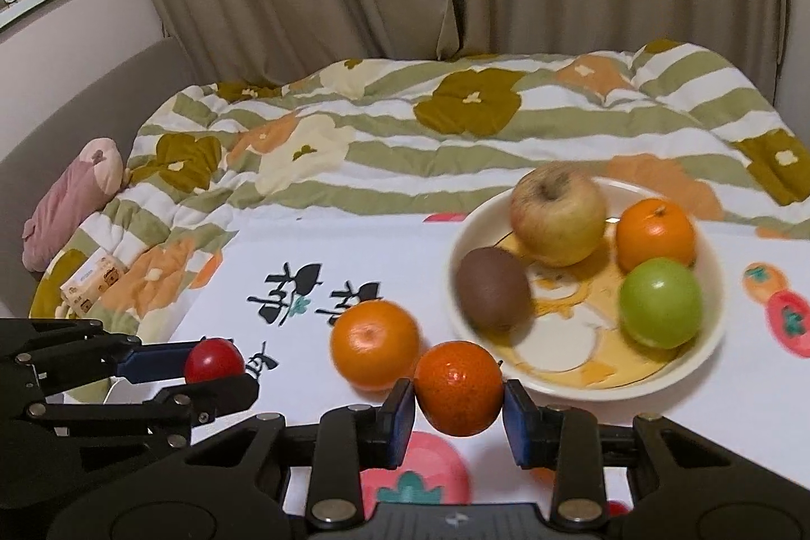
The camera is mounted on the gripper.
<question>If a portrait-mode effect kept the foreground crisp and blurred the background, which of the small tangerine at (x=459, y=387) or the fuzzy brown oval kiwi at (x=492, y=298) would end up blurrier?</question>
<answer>the fuzzy brown oval kiwi</answer>
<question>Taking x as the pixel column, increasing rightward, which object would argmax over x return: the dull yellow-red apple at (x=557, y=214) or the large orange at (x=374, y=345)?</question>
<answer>the dull yellow-red apple</answer>
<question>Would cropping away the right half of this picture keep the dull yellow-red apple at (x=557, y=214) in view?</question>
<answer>no</answer>
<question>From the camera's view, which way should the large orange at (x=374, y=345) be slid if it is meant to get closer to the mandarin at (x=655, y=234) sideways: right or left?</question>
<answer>right</answer>
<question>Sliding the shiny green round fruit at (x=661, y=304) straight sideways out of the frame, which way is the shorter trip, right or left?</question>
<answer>right</answer>
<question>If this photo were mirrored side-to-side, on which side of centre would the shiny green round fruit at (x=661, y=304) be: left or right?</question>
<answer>left</answer>
